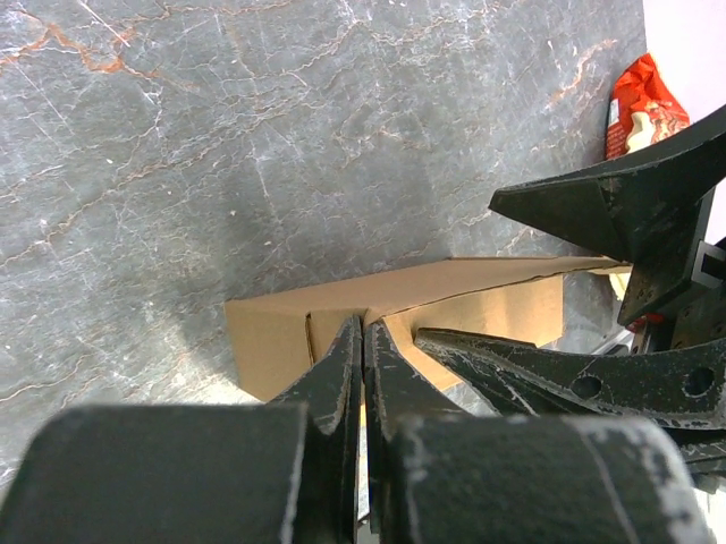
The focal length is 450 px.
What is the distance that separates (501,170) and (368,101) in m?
0.15

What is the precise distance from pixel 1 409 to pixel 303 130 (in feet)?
0.67

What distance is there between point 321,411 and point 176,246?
18.1 cm

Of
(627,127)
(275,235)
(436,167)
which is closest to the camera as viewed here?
(275,235)

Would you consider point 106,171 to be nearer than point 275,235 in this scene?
Yes

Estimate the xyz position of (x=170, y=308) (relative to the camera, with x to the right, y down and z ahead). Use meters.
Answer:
(-0.102, 0.018, 0.226)

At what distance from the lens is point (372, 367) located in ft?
0.34

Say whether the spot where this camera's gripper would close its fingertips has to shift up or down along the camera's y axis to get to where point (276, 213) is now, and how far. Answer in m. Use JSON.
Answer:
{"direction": "up", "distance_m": 0.054}

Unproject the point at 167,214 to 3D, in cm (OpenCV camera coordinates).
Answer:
(-10.3, -3.0, 22.5)

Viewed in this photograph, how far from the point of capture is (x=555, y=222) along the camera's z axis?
22.7 cm

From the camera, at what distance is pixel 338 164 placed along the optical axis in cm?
28.6

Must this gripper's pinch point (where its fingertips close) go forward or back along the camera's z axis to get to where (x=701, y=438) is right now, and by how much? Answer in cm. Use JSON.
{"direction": "back", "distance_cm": 4.2}

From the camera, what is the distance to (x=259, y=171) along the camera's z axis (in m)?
0.25

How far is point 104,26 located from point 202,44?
0.147 feet

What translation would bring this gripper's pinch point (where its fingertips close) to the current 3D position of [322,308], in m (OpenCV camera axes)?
(-0.015, -0.006, 0.019)

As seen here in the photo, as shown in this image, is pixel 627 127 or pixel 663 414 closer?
pixel 663 414

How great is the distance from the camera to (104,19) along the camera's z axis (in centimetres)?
20.6

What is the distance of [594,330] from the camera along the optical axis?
1.618 ft

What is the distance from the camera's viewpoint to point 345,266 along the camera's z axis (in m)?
0.29

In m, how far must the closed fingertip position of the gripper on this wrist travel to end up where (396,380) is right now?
0.06

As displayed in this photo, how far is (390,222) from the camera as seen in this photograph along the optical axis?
0.31 m

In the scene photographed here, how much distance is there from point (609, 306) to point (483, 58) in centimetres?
31.9

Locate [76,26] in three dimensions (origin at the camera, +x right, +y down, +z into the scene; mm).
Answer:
(-133, -112, 199)

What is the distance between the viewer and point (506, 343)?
164 millimetres

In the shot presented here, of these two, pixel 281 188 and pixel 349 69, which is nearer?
pixel 281 188

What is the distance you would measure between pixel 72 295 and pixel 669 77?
706 mm

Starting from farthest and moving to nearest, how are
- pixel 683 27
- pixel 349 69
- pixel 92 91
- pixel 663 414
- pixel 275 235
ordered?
pixel 683 27
pixel 349 69
pixel 275 235
pixel 92 91
pixel 663 414
